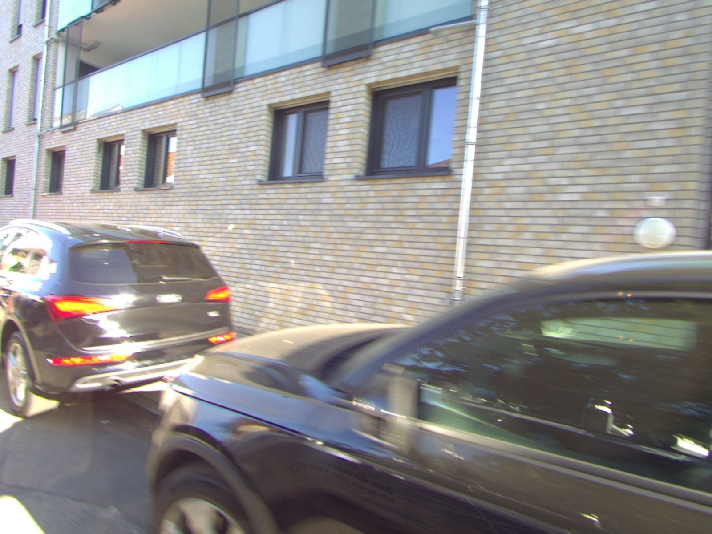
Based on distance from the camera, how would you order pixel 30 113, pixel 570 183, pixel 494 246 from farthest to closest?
1. pixel 30 113
2. pixel 494 246
3. pixel 570 183

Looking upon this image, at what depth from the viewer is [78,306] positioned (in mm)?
3504

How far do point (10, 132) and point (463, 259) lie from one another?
16.3 metres

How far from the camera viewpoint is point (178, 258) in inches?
185

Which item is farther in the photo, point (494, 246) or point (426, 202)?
point (426, 202)

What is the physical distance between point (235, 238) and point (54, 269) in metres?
4.10

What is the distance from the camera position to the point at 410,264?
18.3 feet

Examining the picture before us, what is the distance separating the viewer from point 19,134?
14085mm

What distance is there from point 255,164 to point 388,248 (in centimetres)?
302

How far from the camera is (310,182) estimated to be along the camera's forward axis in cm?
661

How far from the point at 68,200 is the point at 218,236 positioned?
646cm

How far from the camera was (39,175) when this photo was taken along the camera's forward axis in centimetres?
1294

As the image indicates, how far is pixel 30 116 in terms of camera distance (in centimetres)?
1382

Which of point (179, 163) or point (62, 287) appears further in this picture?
point (179, 163)

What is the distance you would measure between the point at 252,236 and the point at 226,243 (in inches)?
28.0

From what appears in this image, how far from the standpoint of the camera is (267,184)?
715 cm

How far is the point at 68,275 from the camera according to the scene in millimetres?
3529

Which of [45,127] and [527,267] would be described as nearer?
[527,267]

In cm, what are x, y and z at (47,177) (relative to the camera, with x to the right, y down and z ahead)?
(-896, -250, 1289)

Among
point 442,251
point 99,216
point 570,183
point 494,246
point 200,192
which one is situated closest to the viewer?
point 570,183

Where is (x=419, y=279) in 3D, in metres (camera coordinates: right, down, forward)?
(0.80, 0.15, 5.52)

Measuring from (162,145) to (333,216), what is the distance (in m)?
5.36

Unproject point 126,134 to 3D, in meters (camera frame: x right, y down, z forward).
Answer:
(-5.20, -2.89, 10.07)
